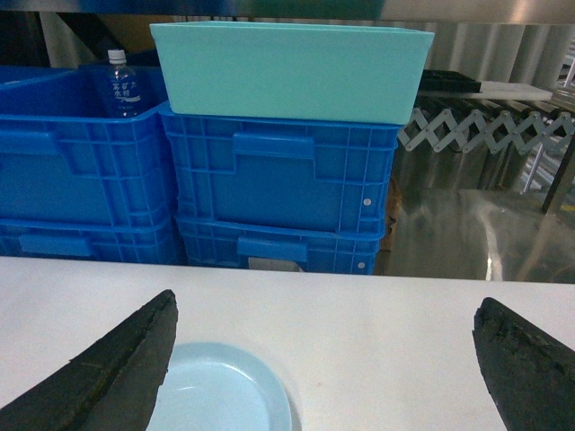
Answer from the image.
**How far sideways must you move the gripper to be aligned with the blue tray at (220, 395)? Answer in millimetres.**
Something like 81 millimetres to the left.

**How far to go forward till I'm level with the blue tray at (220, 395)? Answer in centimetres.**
Something like 13.9 centimetres.

